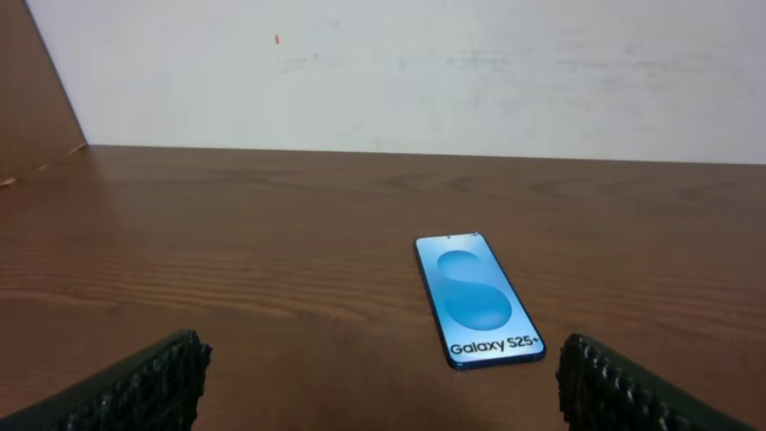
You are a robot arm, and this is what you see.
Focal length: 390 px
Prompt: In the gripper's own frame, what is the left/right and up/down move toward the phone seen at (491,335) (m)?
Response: 0.082 m right, 0.142 m down.

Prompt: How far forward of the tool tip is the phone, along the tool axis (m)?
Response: 0.157 m.

